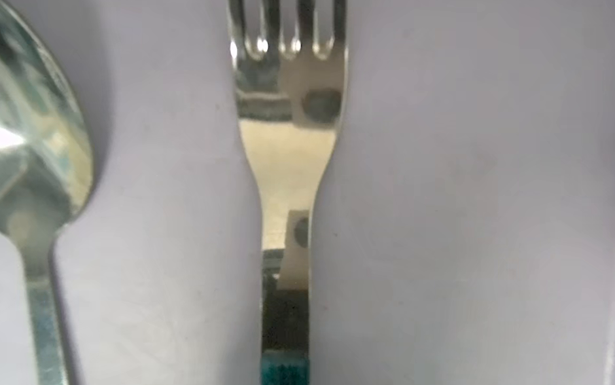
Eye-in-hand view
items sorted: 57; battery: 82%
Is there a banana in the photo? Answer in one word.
No
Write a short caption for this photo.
Shiny metal cutlery lies on a pale greyish-purple surface.
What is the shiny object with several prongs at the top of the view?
It is a metal fork.
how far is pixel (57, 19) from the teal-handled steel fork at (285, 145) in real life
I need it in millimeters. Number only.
56
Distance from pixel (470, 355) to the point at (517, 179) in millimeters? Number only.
42
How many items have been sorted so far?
57 items
